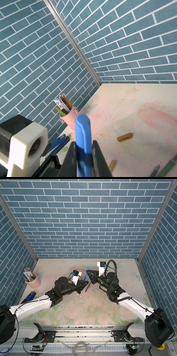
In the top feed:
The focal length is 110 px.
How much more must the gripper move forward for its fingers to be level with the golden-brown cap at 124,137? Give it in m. 0.224 metres
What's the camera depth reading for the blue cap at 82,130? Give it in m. 0.082 metres
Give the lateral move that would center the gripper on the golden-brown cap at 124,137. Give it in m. 0.158 metres right
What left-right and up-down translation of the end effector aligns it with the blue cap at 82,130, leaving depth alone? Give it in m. 0.000 metres right, then 0.021 metres up
